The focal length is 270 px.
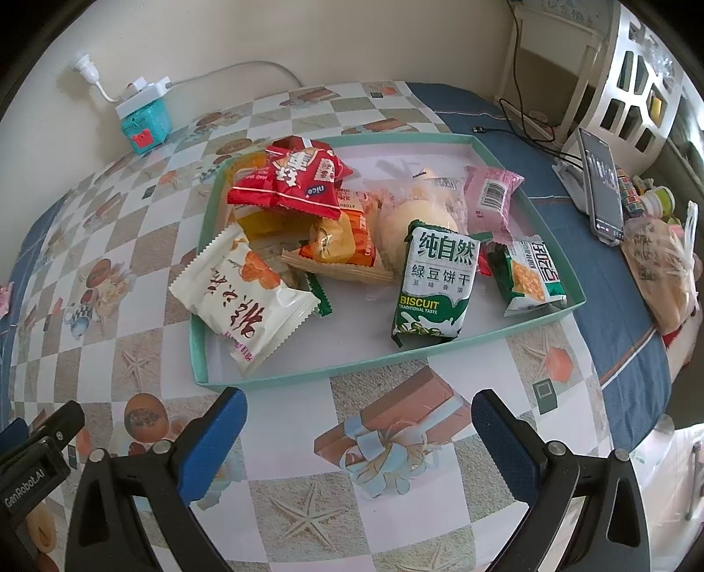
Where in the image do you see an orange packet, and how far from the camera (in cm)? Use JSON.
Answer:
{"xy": [339, 239], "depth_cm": 16.2}

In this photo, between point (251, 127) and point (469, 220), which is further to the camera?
point (251, 127)

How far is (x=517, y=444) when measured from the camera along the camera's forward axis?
0.065 meters

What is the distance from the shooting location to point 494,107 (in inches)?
15.03

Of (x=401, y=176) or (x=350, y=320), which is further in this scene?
(x=401, y=176)

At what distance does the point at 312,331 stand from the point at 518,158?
37.2 cm

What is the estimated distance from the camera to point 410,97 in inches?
14.25

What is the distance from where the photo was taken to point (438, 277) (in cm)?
14.6

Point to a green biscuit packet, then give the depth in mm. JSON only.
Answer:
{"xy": [435, 281], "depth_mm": 147}

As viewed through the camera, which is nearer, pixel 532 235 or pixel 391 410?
pixel 391 410

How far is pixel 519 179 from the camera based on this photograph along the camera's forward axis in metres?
0.204

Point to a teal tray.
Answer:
(444, 352)

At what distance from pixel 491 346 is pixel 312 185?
16.6 cm

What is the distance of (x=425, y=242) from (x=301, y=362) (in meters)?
0.108

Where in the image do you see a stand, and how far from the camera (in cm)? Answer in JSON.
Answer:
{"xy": [573, 185], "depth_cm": 27.2}

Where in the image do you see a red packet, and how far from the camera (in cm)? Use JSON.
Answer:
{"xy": [295, 180], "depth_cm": 15.3}

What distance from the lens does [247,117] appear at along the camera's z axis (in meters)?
0.338

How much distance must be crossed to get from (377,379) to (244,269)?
108mm

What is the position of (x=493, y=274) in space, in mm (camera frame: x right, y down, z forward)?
(113, -30, 202)

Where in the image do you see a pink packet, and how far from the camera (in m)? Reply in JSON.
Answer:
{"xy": [491, 196], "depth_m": 0.185}

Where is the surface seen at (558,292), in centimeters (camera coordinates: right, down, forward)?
(15.2, -1.3, 16.3)

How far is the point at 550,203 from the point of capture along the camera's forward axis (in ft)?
0.834

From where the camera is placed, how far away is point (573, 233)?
0.772 ft
